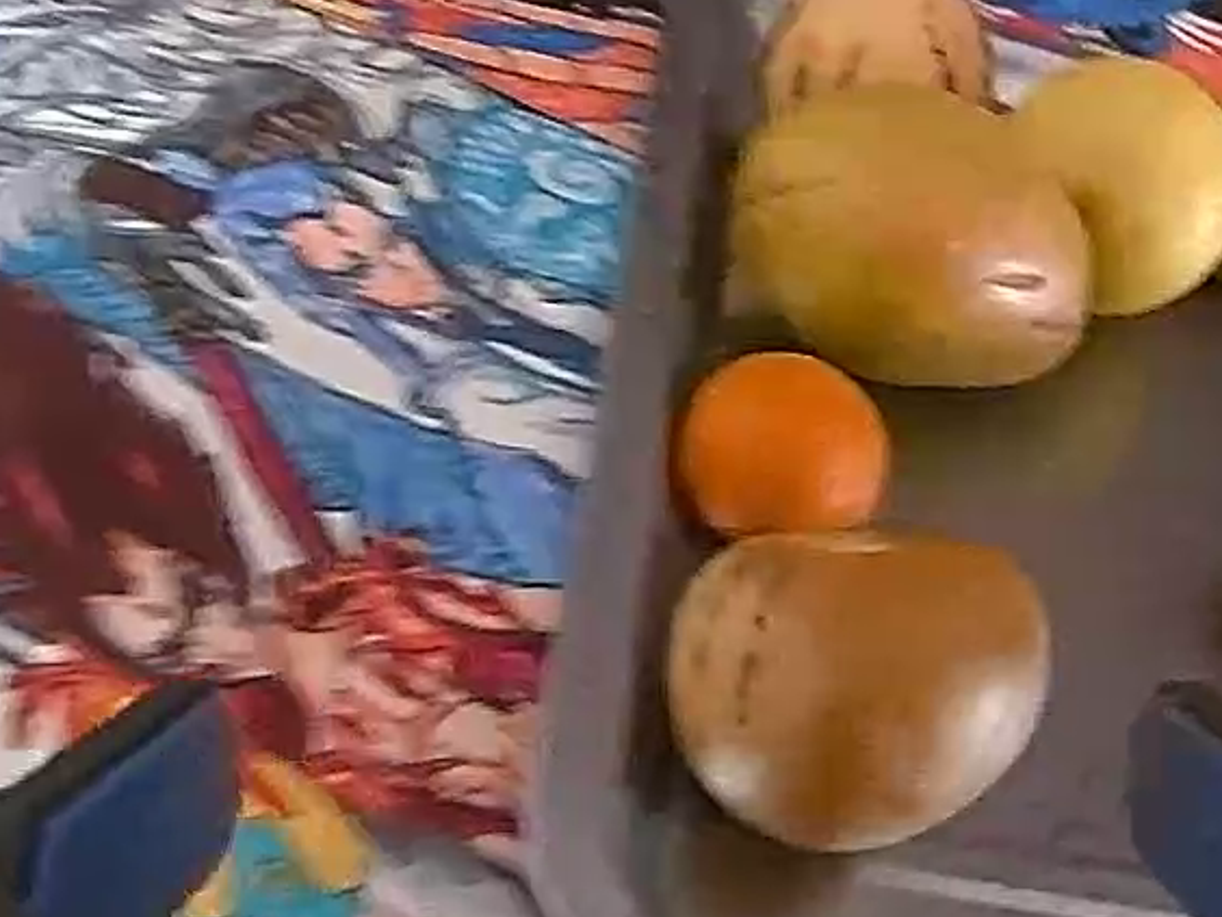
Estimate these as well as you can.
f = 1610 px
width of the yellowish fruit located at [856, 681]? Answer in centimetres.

roughly 4.8 cm

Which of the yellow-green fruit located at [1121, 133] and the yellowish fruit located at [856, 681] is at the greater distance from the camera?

the yellow-green fruit

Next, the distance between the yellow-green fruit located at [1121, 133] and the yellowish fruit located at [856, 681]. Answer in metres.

roughly 0.159 m

